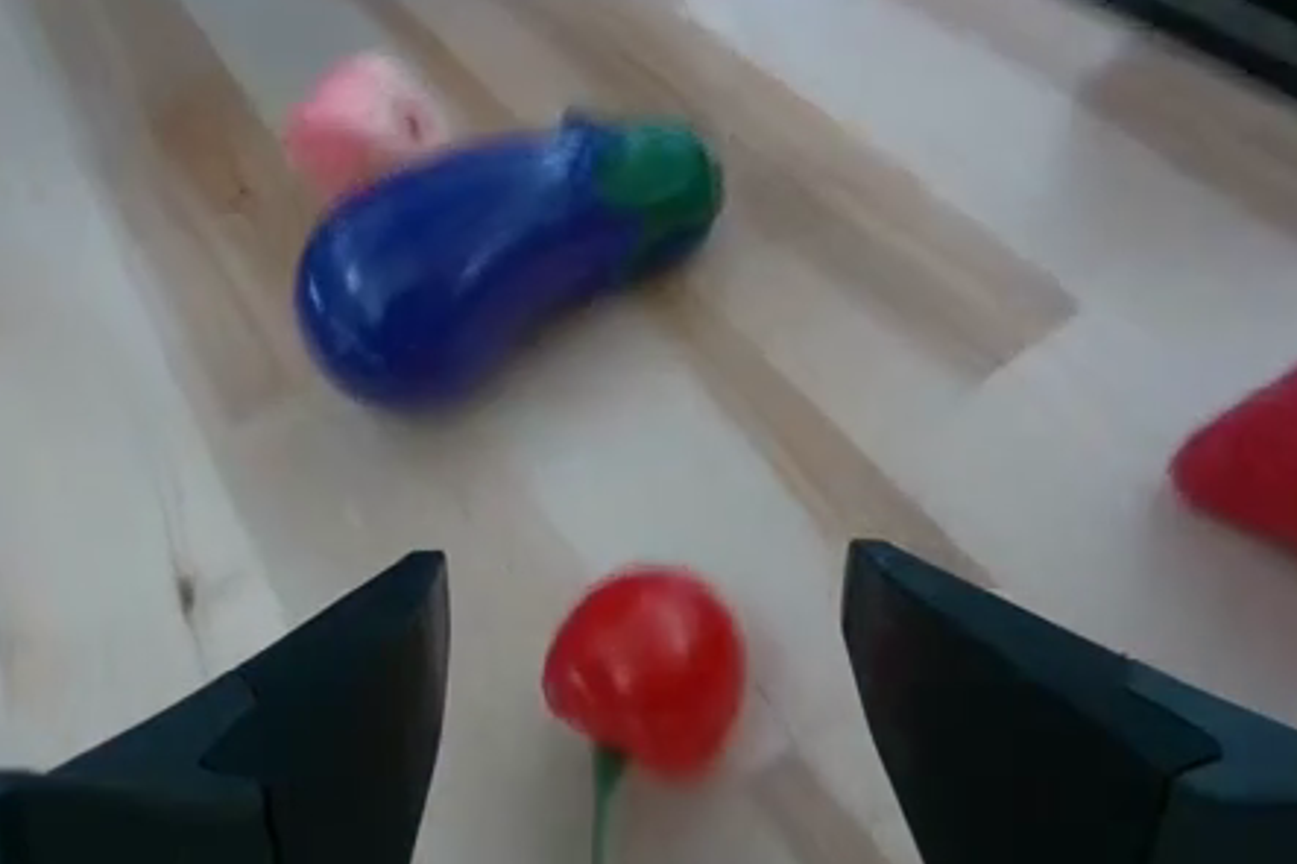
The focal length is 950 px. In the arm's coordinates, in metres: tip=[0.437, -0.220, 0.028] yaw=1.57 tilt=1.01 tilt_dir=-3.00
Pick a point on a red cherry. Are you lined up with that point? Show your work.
Red cherry: pixel (645, 669)
Where the gripper would land if lowered straight down: (657, 629)
Error right in the image: about -0.002 m
Error up in the image: about -0.004 m
Image right, in the arm's axes = (cos(yaw), sin(yaw)) = (cos(1.57), sin(1.57)) = (0.001, 1.000)
Image up, in the arm's axes = (-sin(yaw), cos(yaw)) = (-1.000, 0.001)
Move = error right * image right + error up * image up = -0.002 * (0.001, 1.000) + (-0.004) * (-1.000, 0.001) = (0.004, -0.002) m
Target = tip + move = (0.437, -0.220) + (0.004, -0.002) = (0.441, -0.222) m
Distance to move = sqrt(0.004^2 + (-0.002)^2) = 0.004 m
Lined up (within 0.02 m)? 0.004 < 0.02, so yes
